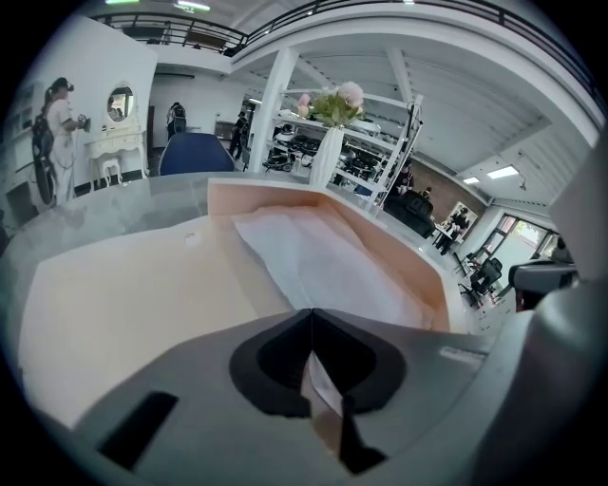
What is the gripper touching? Its black jaws seem to be at the edge of a thin white sheet, perhaps pinching it.
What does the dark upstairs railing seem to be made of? Dark-painted metal
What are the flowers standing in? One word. Vase
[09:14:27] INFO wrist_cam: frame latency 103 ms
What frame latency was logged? 103 ms
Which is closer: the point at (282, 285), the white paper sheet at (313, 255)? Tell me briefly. The point at (282, 285) is nearer the lens.
